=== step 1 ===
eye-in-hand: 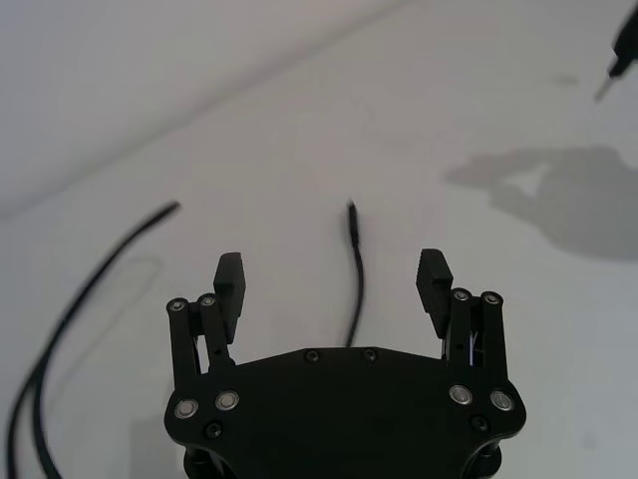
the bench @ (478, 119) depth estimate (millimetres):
358
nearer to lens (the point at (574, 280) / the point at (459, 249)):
point at (574, 280)
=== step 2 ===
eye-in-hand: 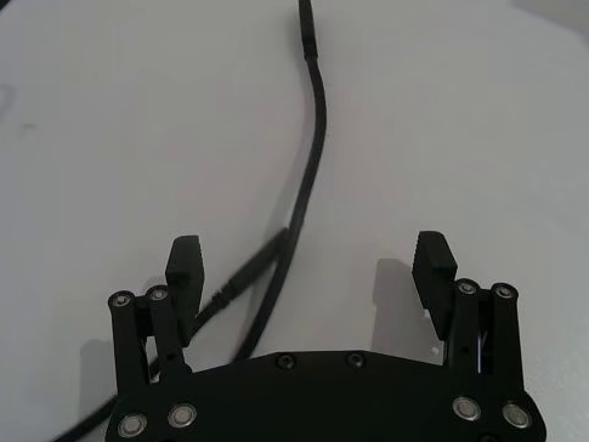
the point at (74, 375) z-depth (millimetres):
171
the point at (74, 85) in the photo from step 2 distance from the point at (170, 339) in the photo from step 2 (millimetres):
181
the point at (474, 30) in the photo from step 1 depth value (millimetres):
486
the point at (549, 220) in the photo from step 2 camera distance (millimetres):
175
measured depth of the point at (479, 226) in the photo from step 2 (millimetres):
178
